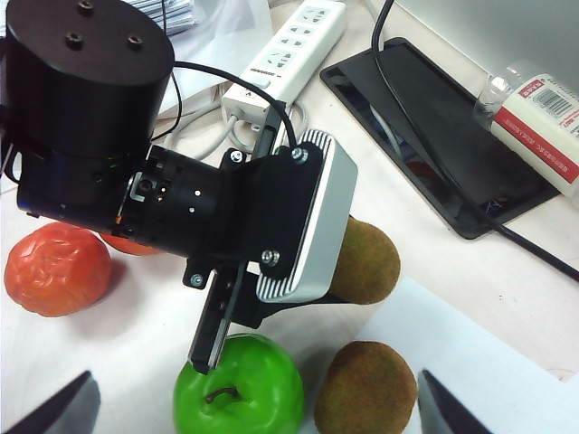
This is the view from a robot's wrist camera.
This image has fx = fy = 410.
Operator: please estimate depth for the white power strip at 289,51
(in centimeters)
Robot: Approximately 45.3 cm
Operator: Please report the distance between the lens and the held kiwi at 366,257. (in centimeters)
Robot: Approximately 24.4 cm
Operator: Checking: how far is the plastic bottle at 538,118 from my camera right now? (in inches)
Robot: Approximately 12.9 in
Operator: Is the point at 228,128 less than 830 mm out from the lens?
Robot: Yes
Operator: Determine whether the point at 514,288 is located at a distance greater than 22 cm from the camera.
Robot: Yes
